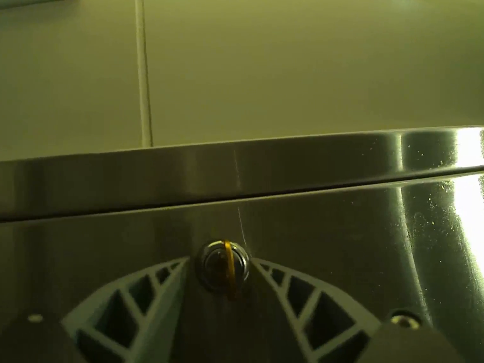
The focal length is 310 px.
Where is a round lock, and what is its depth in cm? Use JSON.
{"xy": [222, 263], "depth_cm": 12.5}
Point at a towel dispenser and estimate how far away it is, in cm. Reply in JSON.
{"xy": [392, 262], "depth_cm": 13.6}
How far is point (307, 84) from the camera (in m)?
0.15
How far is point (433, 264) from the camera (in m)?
0.14
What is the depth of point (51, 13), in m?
0.14
